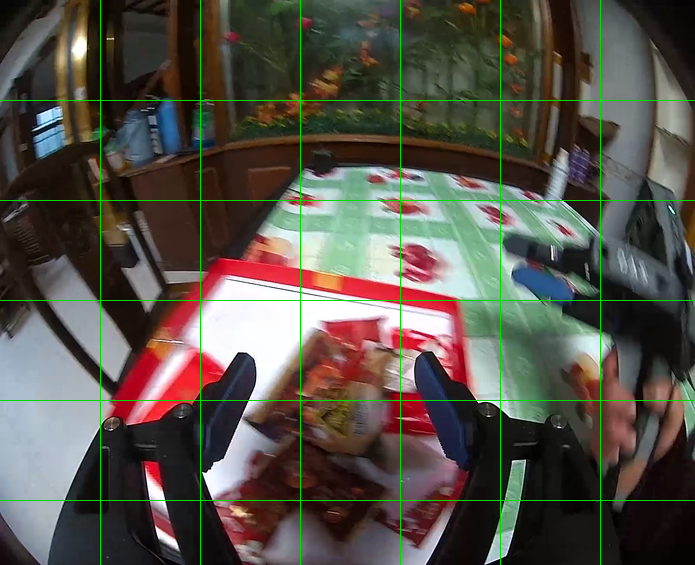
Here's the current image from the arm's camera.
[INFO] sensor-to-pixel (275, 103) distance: 112 centimetres
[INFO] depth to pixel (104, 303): 42 centimetres
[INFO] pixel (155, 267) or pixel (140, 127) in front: Pixel (155, 267)
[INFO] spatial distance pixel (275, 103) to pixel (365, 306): 132 centimetres
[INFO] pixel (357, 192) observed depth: 53 centimetres
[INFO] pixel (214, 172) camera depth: 125 centimetres
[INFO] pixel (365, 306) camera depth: 27 centimetres
